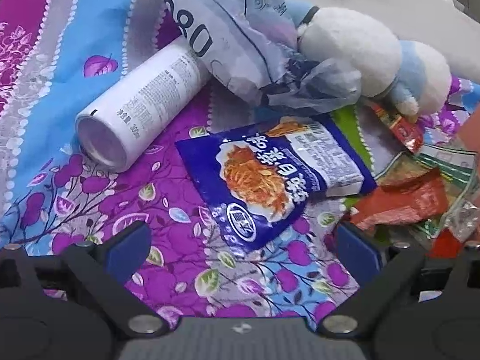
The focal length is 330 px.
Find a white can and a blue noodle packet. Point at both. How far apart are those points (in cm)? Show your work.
White can: pixel (139, 102), depth ≈ 24.8 cm
Blue noodle packet: pixel (271, 177), depth ≈ 28.3 cm
Offset across the image ≈ 12.1 cm
Depth offset = 28.3 - 24.8 = 3.5 cm
Total distance = √(offset across the image² + depth offset²) = √(12.1² + 3.5²) = 12.6 cm
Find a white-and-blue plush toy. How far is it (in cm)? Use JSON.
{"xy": [377, 62], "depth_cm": 36.0}
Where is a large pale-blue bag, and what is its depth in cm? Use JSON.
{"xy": [227, 18], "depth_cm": 27.3}
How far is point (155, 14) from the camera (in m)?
0.355
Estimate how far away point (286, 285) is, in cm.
23.5
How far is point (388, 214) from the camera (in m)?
0.275
